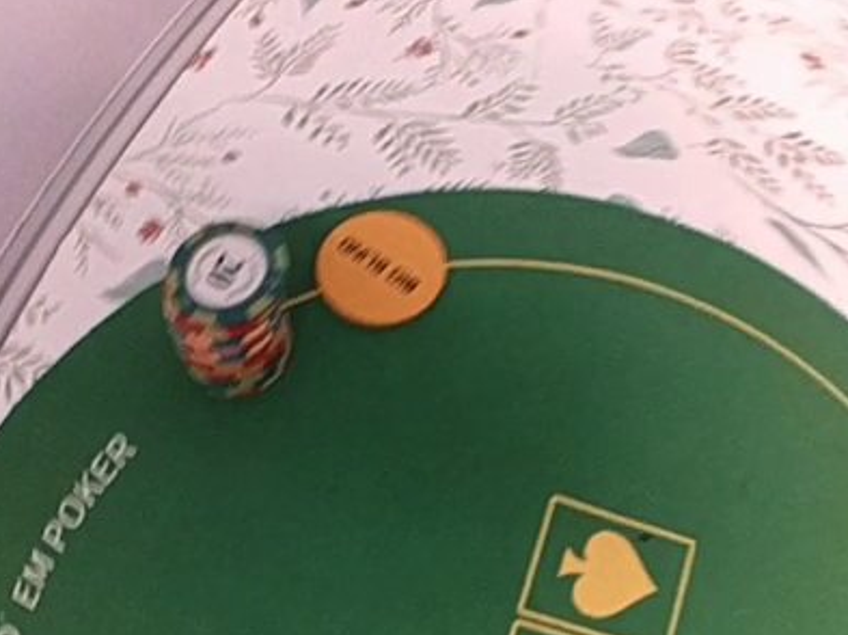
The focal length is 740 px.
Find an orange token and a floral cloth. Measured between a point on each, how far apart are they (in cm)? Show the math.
Orange token: pixel (380, 264), depth ≈ 27.2 cm
Floral cloth: pixel (583, 57), depth ≈ 32.6 cm
Offset in the image plane ≈ 14.9 cm
Depth offset = 32.6 - 27.2 = 5.4 cm
Distance = √(offset in the image plane² + depth offset²) = √(14.9² + 5.4²) = 15.8 cm
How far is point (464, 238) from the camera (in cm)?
28.4
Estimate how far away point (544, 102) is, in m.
0.314
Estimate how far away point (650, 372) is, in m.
0.274
